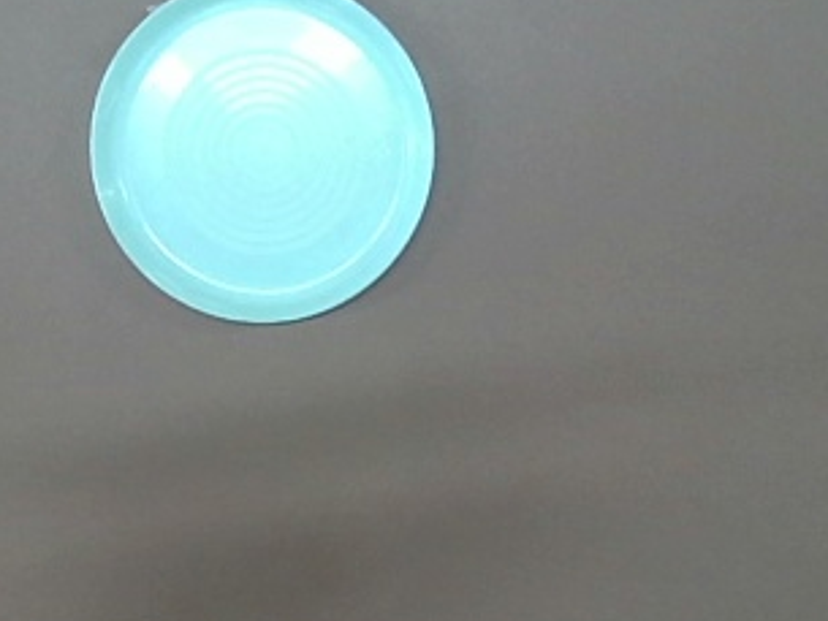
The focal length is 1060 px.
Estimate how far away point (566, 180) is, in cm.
57.9
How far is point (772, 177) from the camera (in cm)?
57.7
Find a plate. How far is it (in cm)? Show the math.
Position in the image: (264, 128)
Opposite edges: (90, 147), (433, 147)
Size in the image = 433 - 90 = 343 px
Real size: about 18.5 cm
Depth = focal length * real size / size in the image = 1060 * 18.5 / 343 = 57.2 cm
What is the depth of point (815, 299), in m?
0.588
